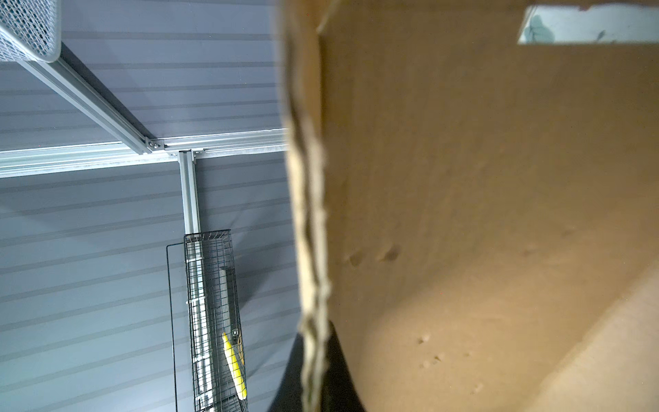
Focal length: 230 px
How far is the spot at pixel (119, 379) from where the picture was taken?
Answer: That's 20.4 inches.
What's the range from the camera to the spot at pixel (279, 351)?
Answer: It's about 23.6 inches away.
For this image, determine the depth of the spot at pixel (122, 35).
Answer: Around 12.6 inches.
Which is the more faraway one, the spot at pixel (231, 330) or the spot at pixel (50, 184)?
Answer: I'd go with the spot at pixel (50, 184).
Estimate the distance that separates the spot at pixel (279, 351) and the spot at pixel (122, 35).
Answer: 26.3 inches or so.
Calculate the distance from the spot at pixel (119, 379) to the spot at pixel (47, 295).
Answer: It's about 9.4 inches.
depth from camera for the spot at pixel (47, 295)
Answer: That's 20.2 inches.
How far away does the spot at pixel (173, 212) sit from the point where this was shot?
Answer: 23.5 inches from the camera.
